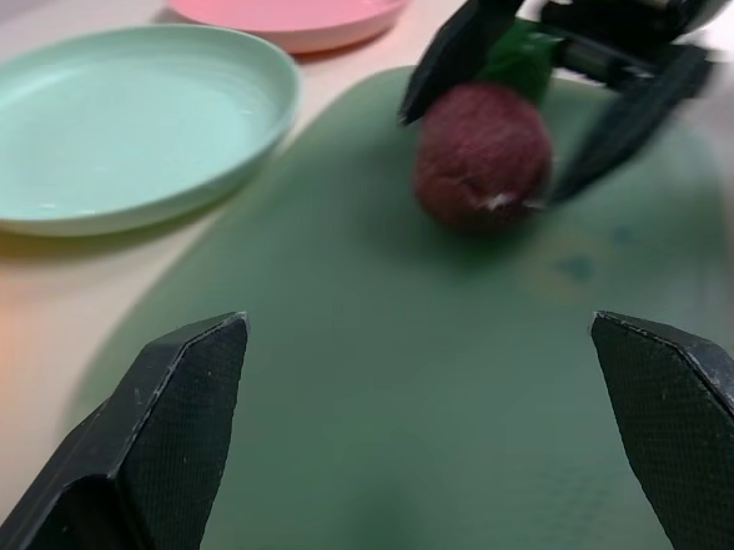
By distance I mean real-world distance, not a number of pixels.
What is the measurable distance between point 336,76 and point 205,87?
0.274 ft

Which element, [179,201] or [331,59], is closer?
[179,201]

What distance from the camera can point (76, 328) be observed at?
19.3 cm

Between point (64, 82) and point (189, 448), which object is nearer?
point (189, 448)

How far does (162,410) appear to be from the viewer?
66 millimetres

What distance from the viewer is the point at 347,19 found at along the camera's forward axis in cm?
37.4

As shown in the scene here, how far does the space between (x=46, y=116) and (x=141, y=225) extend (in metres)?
0.135

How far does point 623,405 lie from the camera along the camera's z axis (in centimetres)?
8.9

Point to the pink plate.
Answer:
(287, 8)

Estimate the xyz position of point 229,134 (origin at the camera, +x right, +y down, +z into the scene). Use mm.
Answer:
(-77, -79, 278)

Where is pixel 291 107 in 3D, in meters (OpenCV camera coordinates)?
(-0.040, -0.090, 0.266)

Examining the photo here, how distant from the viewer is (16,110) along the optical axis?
0.298 meters

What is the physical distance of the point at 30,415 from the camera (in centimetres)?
16.8

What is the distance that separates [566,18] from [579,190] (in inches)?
3.69

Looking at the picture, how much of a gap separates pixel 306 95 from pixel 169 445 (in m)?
0.278

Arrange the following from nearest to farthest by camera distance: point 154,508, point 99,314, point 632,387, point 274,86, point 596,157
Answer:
point 154,508 → point 632,387 → point 596,157 → point 99,314 → point 274,86

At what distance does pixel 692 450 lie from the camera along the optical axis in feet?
0.223

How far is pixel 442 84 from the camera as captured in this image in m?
0.201
